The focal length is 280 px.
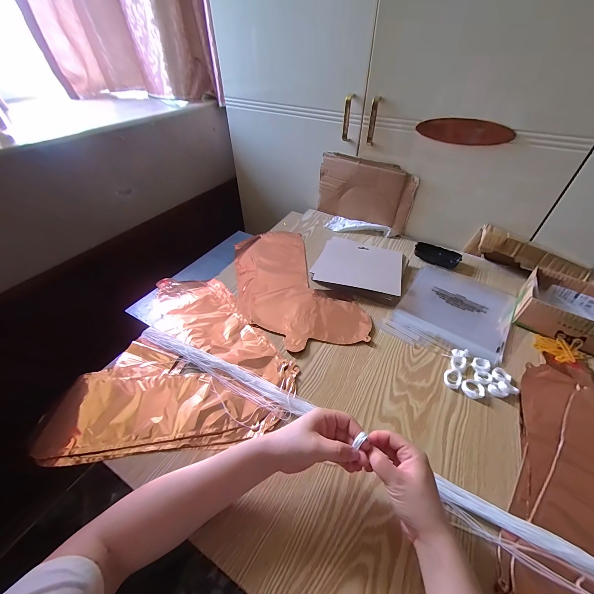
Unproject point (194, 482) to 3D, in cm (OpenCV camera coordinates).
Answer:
(-11.6, 21.0, 31.1)

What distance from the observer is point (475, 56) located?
557mm

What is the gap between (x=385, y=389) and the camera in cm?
46.9

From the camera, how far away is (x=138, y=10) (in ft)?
3.27

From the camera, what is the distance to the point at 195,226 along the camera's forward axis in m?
1.10

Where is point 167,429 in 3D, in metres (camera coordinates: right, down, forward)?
(-0.204, 0.208, 0.432)

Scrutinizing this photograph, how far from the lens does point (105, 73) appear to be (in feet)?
4.02

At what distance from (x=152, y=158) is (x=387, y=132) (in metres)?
0.76

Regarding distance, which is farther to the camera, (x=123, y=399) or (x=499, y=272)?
(x=499, y=272)

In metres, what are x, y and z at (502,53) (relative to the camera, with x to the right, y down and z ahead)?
(0.400, -0.475, 0.536)

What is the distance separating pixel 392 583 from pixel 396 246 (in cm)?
68.2

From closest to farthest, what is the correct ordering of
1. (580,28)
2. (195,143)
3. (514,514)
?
(514,514)
(580,28)
(195,143)

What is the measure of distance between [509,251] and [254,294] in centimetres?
61.7

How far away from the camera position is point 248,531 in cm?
33.2

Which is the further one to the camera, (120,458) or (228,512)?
(120,458)

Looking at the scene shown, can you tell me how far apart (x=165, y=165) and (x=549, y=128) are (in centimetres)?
108.5

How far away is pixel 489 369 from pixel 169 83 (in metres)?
1.37

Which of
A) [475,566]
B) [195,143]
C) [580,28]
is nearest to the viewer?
[475,566]

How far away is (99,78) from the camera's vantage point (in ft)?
4.59

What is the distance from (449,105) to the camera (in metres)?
0.61

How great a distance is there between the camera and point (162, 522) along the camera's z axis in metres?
0.30

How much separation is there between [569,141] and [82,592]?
972 millimetres

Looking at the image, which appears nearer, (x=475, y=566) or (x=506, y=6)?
(x=475, y=566)
